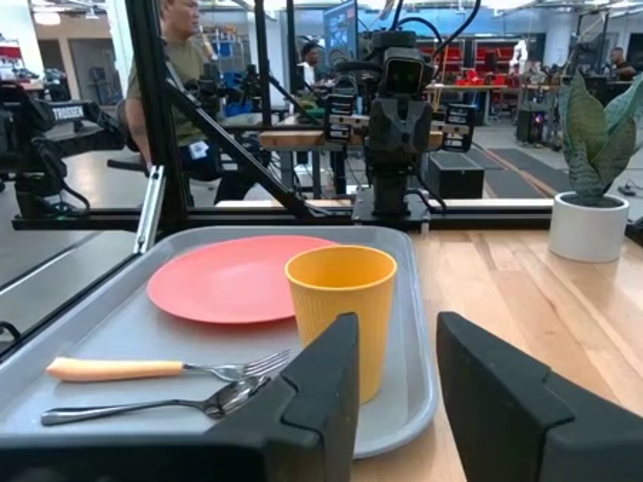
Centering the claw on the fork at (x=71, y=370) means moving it 25 cm to the left and 16 cm down.
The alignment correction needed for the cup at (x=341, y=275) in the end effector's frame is 3 cm to the left and 9 cm down.
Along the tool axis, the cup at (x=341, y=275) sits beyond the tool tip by 25 cm.
